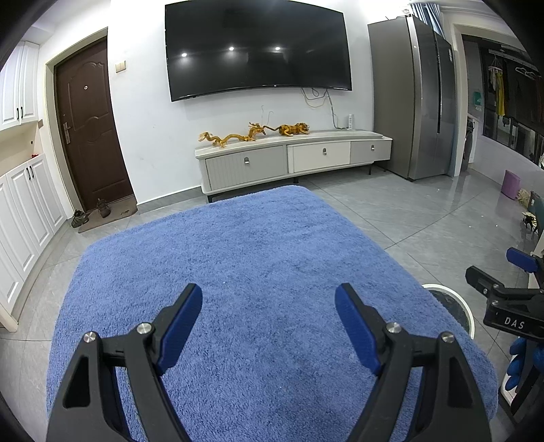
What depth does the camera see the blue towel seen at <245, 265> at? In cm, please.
It's about 30.2 cm away.
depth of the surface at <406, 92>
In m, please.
1.301 m or so.
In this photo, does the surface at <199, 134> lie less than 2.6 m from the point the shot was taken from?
yes
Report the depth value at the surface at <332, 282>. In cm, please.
About 26.1 cm.
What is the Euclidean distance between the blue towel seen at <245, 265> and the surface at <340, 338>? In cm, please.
Close to 16.8 cm.
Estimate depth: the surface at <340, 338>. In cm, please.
The depth is 19.4 cm.
